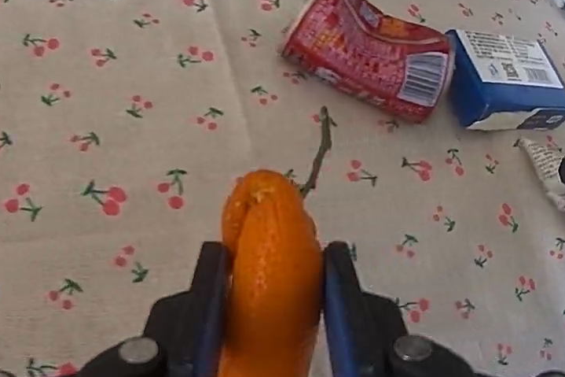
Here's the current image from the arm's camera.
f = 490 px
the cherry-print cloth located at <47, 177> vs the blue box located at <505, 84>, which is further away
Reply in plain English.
I'd go with the blue box.
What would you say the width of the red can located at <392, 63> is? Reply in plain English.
Maybe 0.079 m.
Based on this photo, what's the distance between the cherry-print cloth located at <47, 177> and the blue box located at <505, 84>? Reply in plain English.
Approximately 0.243 m.
